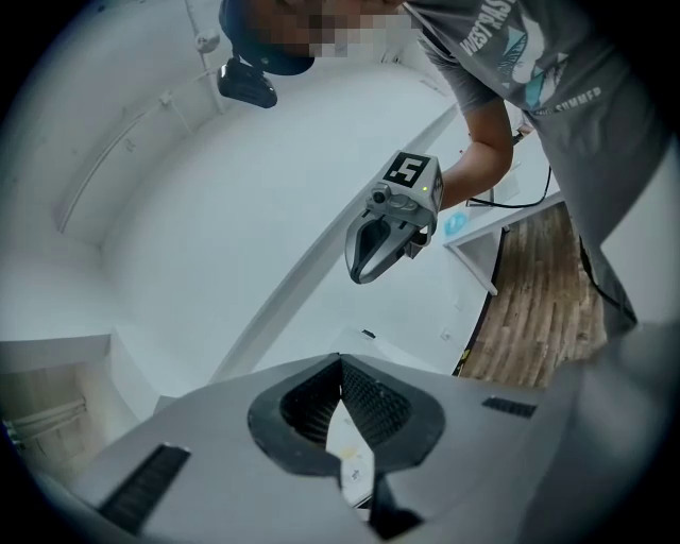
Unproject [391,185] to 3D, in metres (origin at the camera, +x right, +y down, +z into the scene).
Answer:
(0.069, -0.119, 0.198)

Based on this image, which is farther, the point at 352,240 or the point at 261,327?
the point at 261,327

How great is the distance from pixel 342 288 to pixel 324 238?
337 millimetres

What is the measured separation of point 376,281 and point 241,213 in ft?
2.90

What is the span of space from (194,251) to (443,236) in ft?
5.53

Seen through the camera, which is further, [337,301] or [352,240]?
[337,301]

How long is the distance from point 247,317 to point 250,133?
1.20 m

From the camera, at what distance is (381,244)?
0.675 feet

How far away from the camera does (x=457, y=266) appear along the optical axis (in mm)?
1124

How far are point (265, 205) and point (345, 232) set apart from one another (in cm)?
51.9

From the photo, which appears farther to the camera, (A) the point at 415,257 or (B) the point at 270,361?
(A) the point at 415,257

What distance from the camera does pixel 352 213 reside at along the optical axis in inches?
42.10

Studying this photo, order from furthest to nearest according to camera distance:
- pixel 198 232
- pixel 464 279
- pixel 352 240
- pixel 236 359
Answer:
pixel 464 279 > pixel 236 359 > pixel 198 232 > pixel 352 240

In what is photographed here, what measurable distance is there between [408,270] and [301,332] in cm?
79.8

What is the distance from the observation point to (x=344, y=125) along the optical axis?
96.3 centimetres

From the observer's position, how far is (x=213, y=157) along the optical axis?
0.75 meters

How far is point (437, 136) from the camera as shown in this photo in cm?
131.0

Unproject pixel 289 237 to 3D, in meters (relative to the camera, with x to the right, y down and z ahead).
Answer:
(-0.264, -0.179, 0.793)

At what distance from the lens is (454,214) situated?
1.09 metres

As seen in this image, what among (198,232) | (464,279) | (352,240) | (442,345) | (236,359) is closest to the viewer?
(352,240)

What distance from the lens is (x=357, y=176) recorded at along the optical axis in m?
0.92

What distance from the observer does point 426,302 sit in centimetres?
102.8

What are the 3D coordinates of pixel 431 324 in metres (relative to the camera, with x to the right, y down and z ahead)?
(0.637, 0.367, 1.008)
